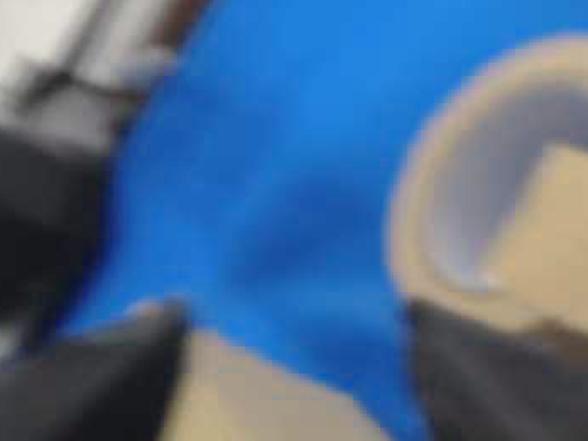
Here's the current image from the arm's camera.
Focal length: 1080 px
As seen in the photo, which lies farther from the camera: the point at <561, 16> or the point at <196, 24>? Reply in plain English.
Answer:
That's the point at <196, 24>.
As seen in the photo, which lies farther from the camera: the point at <401, 190> or the point at <66, 244>? Reply in plain English.
Answer:
That's the point at <66, 244>.
As seen in the photo, which lies farther from the camera: the point at <526, 159> or the point at <59, 310>? Reply in plain English.
Answer:
That's the point at <59, 310>.
